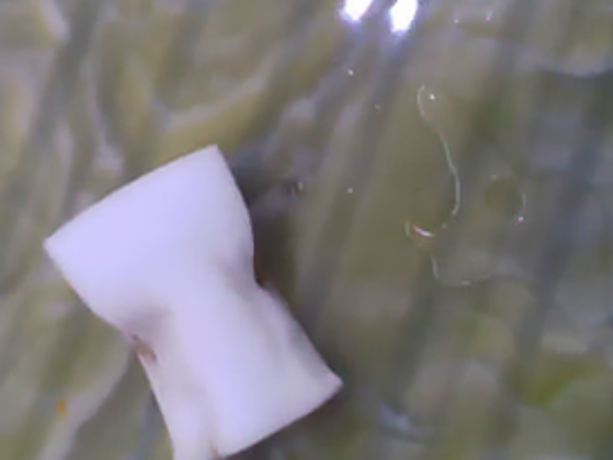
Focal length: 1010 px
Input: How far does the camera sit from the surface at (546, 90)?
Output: Estimated at 38.8 cm.
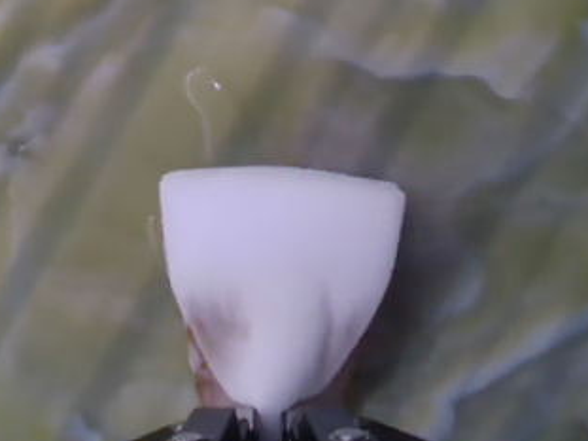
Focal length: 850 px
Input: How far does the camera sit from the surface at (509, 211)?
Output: Estimated at 26.9 cm.
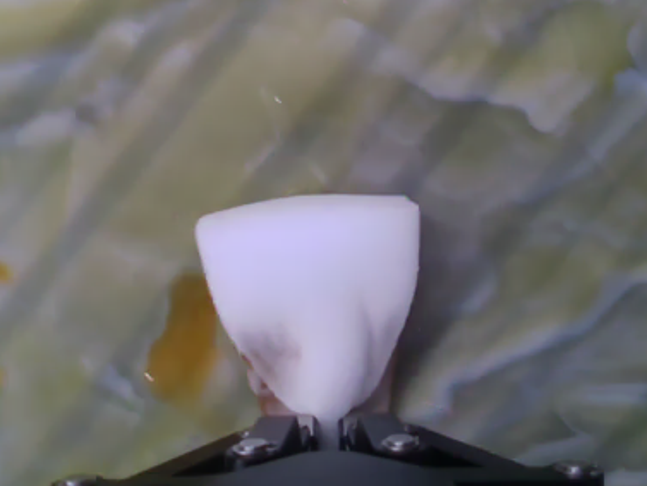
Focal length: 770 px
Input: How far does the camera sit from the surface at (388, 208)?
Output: Estimated at 21.0 cm.
